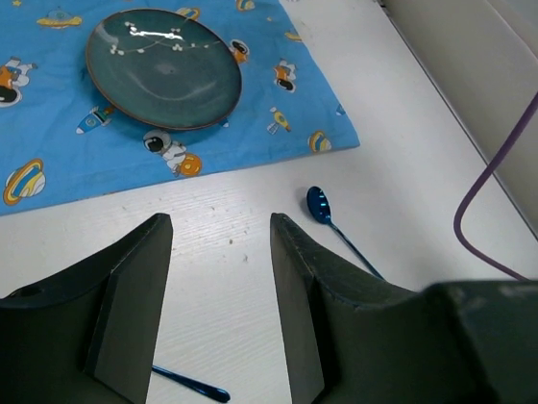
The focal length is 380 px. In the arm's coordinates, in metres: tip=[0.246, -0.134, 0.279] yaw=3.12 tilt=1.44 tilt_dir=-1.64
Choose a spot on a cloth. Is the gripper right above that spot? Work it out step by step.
Cloth: pixel (35, 139)
Spot straight below the gripper: (135, 329)
Gap right in the image: about -0.136 m
Gap up in the image: about 0.192 m
Image right, in the arm's axes = (cos(yaw), sin(yaw)) = (cos(3.12), sin(3.12)) = (-1.000, 0.022)
Image up, in the arm's axes = (-sin(yaw), cos(yaw)) = (-0.022, -1.000)
Move = gap right * image right + gap up * image up = -0.136 * (-1.000, 0.022) + 0.192 * (-0.022, -1.000) = (0.132, -0.195) m
Goal = tip + move = (0.246, -0.134) + (0.132, -0.195) = (0.378, -0.329) m
Length of the move = sqrt(0.132^2 + (-0.195)^2) = 0.235 m
Lined up (within 0.02 m)? 0.235 >= 0.02, so no
